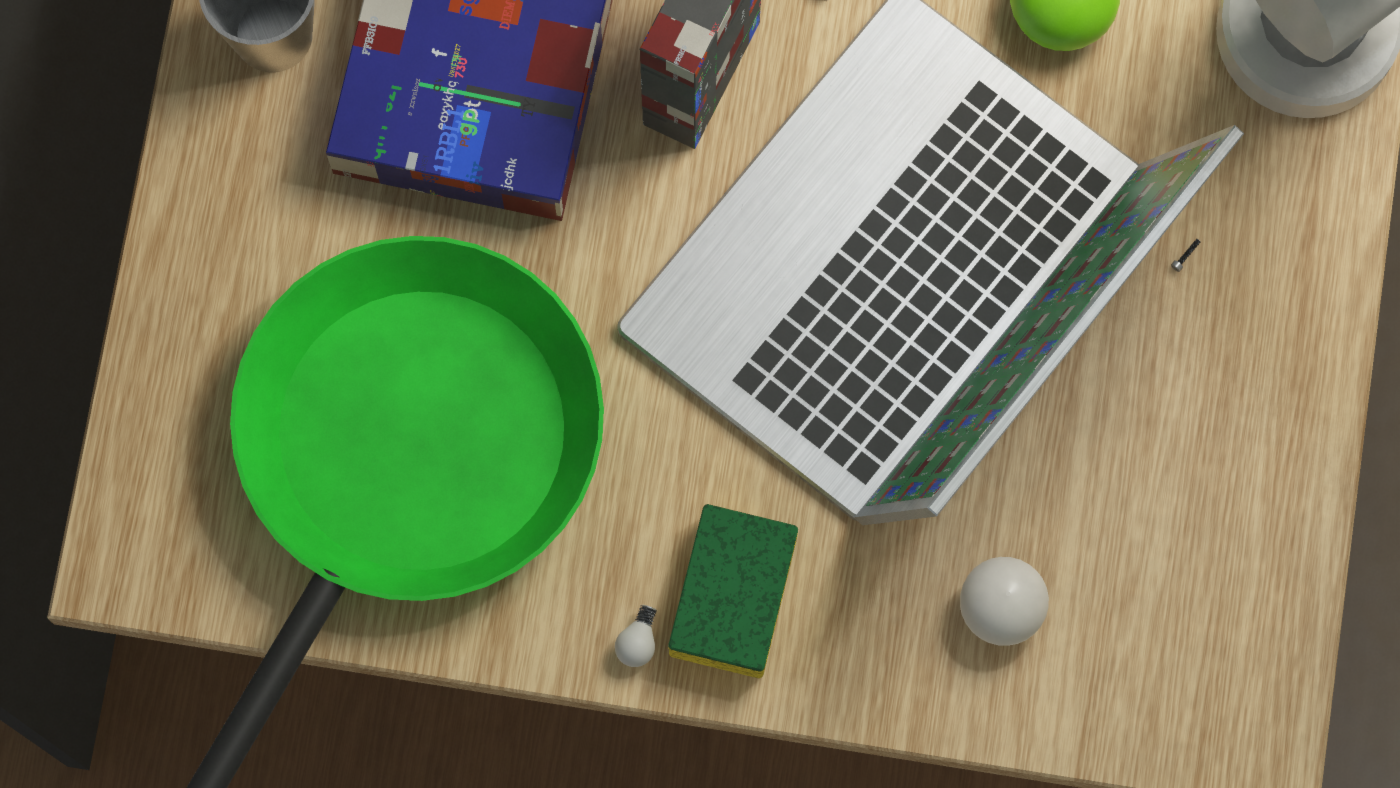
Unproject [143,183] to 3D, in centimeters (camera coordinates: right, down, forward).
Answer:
(-37.0, -14.0, 238.0)

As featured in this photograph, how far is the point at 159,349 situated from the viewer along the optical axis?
2355 millimetres

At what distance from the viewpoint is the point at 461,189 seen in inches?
92.53

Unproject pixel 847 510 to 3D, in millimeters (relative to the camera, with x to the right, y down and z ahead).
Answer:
(96, 76, 2322)

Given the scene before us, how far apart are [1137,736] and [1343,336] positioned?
0.986 ft

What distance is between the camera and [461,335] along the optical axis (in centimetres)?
235.4

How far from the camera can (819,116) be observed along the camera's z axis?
7.806 ft

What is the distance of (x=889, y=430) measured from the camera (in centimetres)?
233.2

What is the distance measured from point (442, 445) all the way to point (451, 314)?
3.47 inches

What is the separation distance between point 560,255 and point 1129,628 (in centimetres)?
44.6

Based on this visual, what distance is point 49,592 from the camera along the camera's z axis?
9.606 feet

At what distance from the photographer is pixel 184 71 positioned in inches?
94.37

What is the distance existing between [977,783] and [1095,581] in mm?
931

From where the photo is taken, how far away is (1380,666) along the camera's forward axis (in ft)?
8.36
